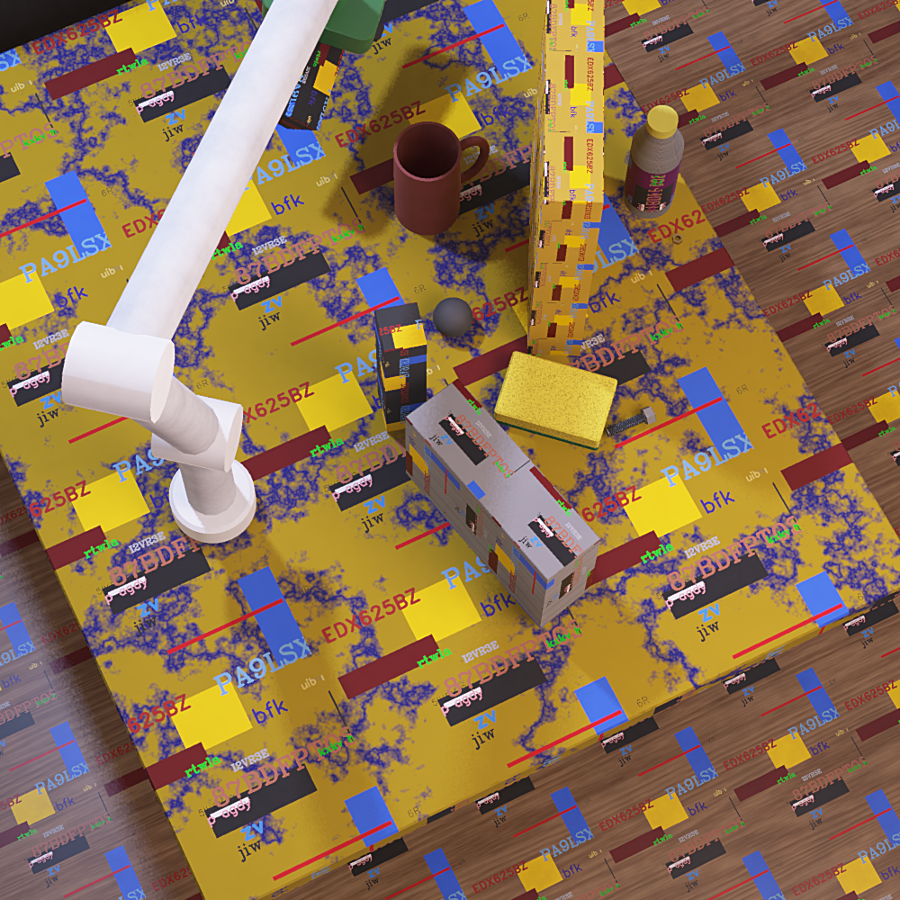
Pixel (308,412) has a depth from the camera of 7.6 feet.
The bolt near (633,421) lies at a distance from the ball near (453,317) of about 0.7 feet.
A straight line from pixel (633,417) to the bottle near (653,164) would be 0.8 feet long.
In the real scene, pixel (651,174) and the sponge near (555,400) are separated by 0.8 feet, point to point.
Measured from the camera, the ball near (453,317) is 7.6 feet away.
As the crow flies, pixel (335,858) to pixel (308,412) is 1.5 feet.
